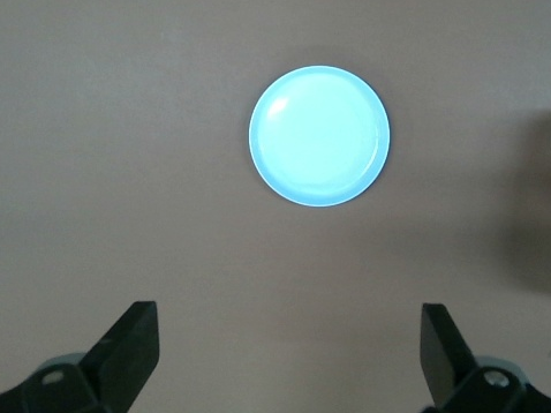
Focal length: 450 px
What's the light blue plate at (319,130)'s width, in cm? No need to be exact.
approximately 19 cm
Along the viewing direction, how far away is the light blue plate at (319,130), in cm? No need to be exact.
approximately 60 cm
